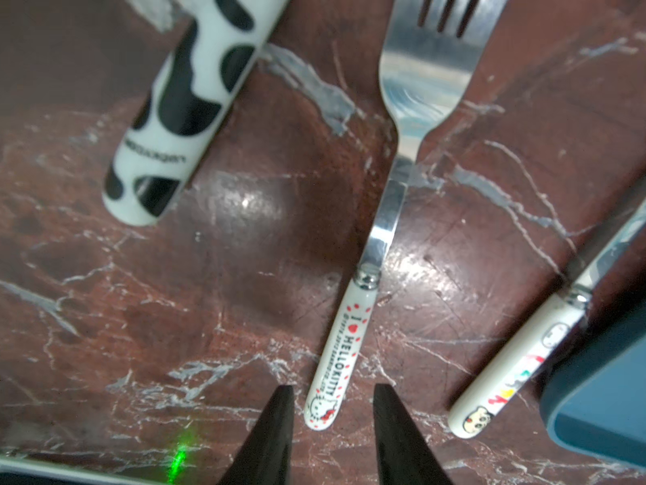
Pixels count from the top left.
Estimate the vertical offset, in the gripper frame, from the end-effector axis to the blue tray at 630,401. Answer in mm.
32 millimetres down
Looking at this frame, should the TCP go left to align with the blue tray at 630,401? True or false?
False
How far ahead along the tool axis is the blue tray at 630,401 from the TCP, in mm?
19 millimetres
